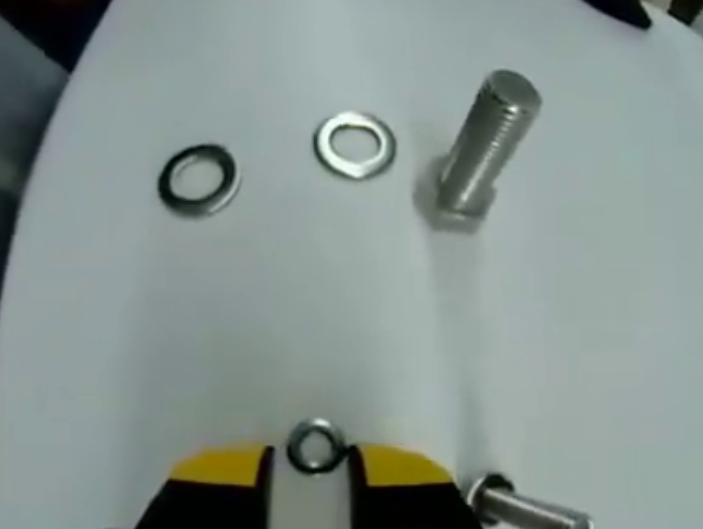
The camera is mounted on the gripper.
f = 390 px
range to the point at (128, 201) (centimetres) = 14.8
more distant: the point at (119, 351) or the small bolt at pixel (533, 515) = point at (119, 351)
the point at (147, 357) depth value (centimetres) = 12.6
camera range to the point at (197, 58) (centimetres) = 18.5
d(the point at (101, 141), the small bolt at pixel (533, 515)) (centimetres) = 22.9
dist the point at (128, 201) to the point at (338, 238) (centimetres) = 9.2
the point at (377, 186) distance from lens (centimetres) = 16.1
